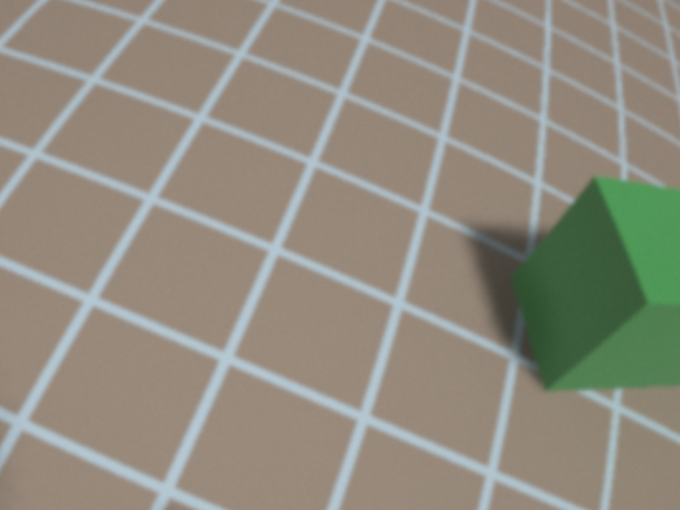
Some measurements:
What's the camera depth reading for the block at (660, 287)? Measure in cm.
Maybe 18.7 cm.

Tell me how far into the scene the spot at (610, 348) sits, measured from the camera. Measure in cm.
Depth: 20.3 cm.

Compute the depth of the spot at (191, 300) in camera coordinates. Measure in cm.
The spot at (191, 300) sits about 20.2 cm away.

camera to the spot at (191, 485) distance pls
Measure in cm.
17.1 cm, roughly.

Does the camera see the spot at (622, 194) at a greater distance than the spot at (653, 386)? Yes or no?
no

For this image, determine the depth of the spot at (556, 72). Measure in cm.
Roughly 33.4 cm.

